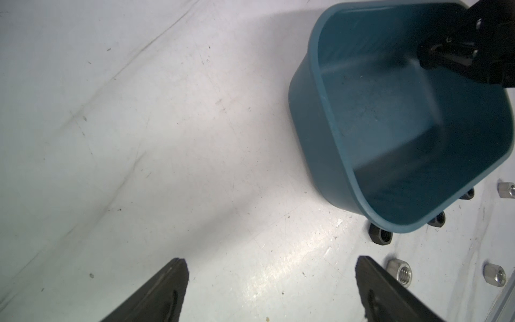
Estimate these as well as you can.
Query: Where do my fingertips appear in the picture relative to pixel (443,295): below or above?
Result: above
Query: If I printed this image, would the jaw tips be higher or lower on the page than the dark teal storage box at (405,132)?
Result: lower
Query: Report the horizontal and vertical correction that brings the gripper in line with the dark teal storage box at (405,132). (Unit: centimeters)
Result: right 18.1; up 1.4
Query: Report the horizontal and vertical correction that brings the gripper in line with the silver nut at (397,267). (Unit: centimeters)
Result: right 14.5; down 9.6
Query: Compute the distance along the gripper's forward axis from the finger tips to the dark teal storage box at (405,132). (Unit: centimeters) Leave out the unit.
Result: 16.0
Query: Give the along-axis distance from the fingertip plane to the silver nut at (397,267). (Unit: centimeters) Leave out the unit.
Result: 6.3
